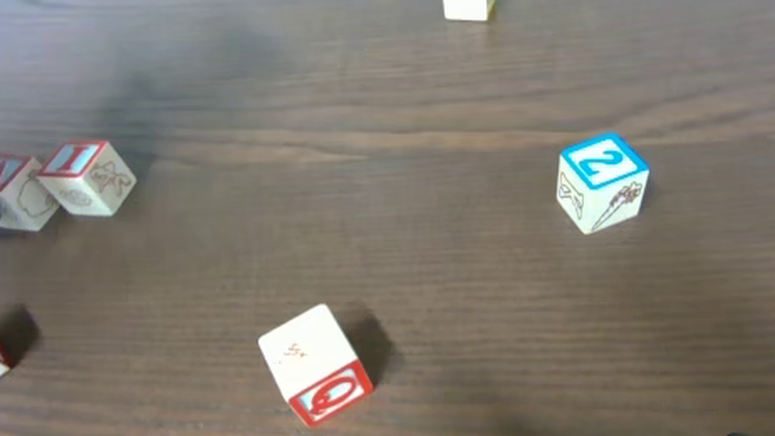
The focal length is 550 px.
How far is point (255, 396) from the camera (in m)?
0.229
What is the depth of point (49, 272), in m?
0.284
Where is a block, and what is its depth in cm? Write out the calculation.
Position in the image: (312, 359)
Endpoints: (288, 322), (340, 411)
Apparent size = sqrt((340 - 288)^2 + (411 - 322)^2) = 103 px
Real size: about 4.1 cm
Distance = focal length * real size / apparent size = 550 * 4.1 / 103 = 21.9 cm
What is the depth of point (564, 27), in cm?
36.4
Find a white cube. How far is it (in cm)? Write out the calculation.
Position in the image: (603, 175)
Endpoints: (557, 199), (644, 164)
Apparent size = sqrt((644 - 557)^2 + (199 - 164)^2) = 94 px
Real size: about 4.3 cm
Distance = focal length * real size / apparent size = 550 * 4.3 / 94 = 25.2 cm
